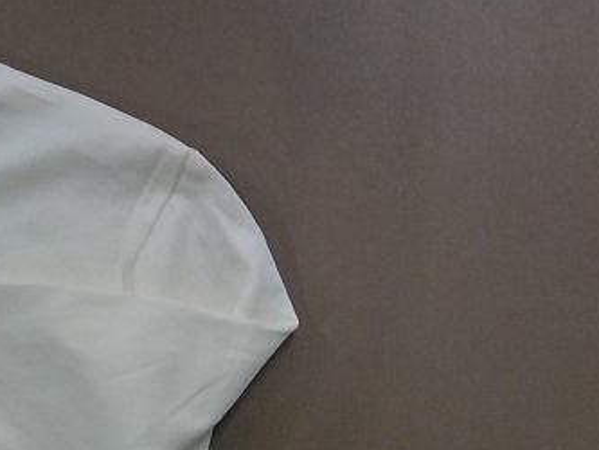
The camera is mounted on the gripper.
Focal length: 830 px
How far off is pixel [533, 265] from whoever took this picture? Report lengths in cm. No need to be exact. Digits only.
35

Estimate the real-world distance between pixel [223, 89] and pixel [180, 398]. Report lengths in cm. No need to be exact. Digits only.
13

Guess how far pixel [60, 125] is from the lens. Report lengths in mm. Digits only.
357

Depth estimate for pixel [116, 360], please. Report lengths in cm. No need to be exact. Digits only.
34

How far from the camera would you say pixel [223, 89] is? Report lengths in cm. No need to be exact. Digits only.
36

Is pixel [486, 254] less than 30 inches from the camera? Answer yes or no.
yes

